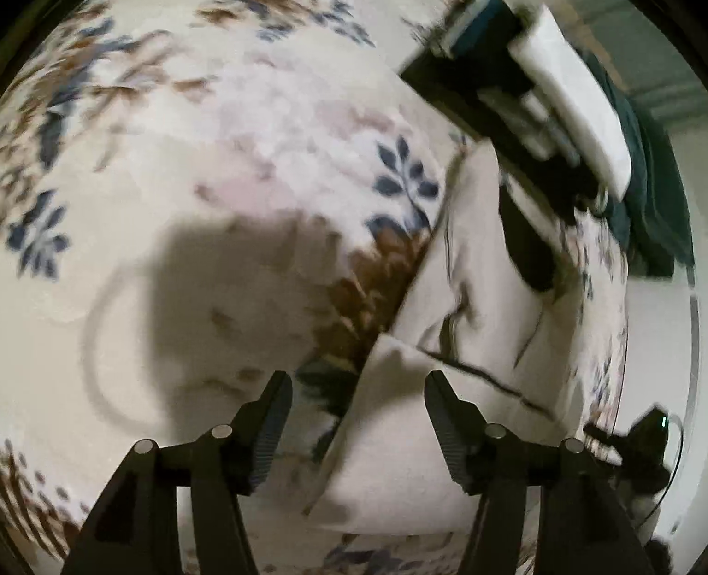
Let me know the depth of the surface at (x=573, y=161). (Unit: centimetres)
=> About 21.5 centimetres from the camera.
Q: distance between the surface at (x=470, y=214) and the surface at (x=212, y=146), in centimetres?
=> Looks like 19.8 centimetres.
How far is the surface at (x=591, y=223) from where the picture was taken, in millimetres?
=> About 444 millimetres from the camera.
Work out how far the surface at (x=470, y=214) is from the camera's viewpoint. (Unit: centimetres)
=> Its depth is about 21.4 centimetres.
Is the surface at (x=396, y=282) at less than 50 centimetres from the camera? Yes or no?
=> yes
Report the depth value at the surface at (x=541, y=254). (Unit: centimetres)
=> 30.0 centimetres or so.
